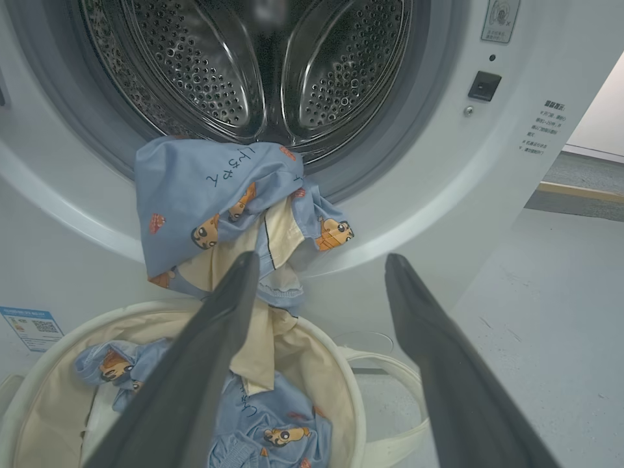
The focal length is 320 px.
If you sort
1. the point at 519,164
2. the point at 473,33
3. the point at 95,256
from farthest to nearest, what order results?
the point at 95,256 → the point at 519,164 → the point at 473,33

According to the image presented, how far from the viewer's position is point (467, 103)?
10.57 inches

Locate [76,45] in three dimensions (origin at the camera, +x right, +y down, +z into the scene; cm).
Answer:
(-18.9, -15.2, 25.8)

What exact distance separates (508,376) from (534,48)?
1.975 ft

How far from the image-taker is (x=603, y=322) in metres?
0.756

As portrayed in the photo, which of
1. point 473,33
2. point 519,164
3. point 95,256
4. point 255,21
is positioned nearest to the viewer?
point 473,33

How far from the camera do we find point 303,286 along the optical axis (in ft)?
1.285

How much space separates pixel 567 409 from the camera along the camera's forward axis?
0.568m

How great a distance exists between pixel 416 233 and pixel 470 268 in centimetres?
9.8

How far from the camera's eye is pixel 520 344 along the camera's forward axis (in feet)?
2.206

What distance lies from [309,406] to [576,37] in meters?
0.417

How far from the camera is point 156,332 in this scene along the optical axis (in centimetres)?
36.6

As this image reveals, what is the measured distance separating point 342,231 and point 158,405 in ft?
0.907

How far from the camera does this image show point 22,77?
0.811ft

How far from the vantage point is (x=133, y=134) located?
31.0 centimetres

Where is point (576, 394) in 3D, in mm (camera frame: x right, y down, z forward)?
(517, 316, 596)

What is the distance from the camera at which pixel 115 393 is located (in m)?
0.329

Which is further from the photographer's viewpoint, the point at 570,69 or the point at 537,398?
the point at 537,398

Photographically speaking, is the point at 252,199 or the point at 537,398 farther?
the point at 537,398

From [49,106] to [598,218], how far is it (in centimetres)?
159.8

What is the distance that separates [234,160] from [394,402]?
1.524 feet

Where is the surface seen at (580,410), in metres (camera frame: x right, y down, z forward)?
(0.502, 0.333, 0.570)

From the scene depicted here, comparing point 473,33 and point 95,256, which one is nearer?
point 473,33
